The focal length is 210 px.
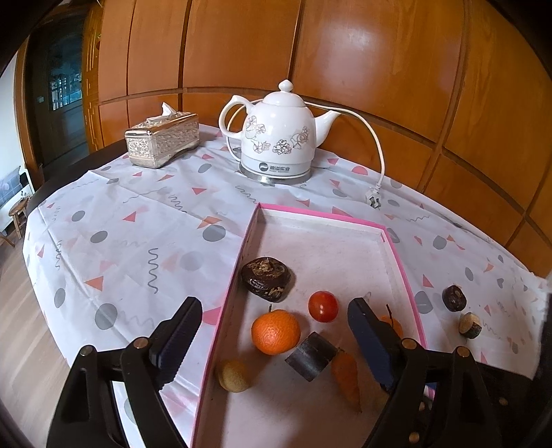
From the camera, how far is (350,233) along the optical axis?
28.8 centimetres

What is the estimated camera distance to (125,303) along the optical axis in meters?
0.174

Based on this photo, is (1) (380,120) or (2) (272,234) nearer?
(2) (272,234)

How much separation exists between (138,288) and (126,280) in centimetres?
2.3

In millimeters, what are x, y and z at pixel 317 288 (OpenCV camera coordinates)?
(47, 53, 221)

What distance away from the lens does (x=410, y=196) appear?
41.4 cm

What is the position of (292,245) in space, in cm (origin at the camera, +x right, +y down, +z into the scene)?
(2.3, 0.7, 26.7)

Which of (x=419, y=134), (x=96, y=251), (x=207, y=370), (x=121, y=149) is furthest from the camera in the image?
(x=121, y=149)

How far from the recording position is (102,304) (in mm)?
164

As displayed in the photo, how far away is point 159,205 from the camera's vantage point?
0.306m

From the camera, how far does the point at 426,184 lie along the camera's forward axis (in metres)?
0.418

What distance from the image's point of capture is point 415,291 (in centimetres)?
22.2

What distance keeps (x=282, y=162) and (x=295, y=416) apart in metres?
0.369

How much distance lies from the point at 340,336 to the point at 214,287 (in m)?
0.136

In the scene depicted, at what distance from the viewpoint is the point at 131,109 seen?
25.12 inches

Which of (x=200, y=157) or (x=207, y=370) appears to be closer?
(x=207, y=370)

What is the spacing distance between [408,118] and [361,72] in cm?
14.7
